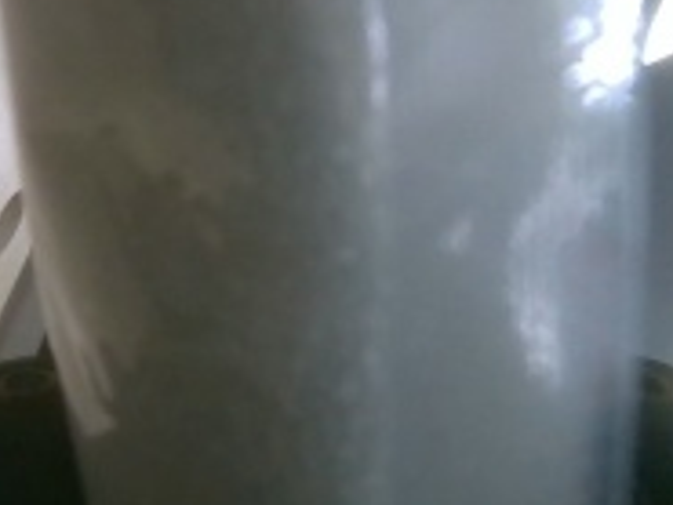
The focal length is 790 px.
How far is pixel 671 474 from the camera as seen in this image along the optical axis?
74 millimetres

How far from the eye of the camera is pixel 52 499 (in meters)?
0.064

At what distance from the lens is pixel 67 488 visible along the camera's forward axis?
0.066 meters

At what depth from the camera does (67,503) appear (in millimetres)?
64
